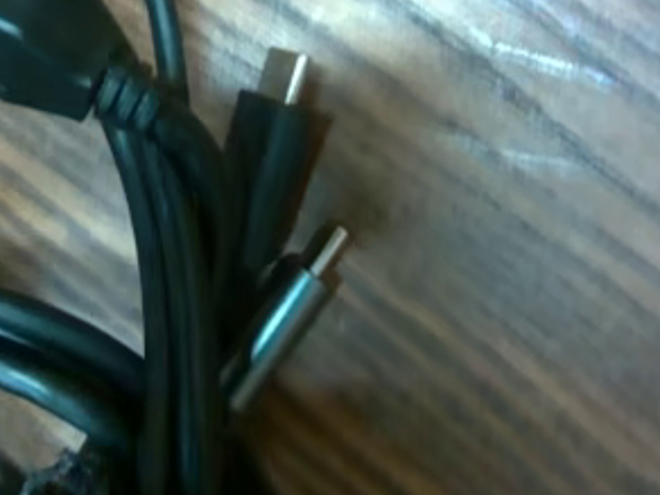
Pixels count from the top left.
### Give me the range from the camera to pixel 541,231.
approx. 10.6 centimetres

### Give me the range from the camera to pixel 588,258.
approx. 10.6 centimetres

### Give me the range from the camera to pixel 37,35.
approx. 8.4 centimetres

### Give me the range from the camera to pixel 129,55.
approx. 9.8 centimetres

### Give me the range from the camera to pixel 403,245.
approx. 10.7 centimetres

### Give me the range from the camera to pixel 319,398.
approx. 11.0 centimetres

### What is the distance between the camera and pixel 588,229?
approx. 10.6 centimetres

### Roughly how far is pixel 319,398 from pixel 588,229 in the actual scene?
approx. 4.4 centimetres

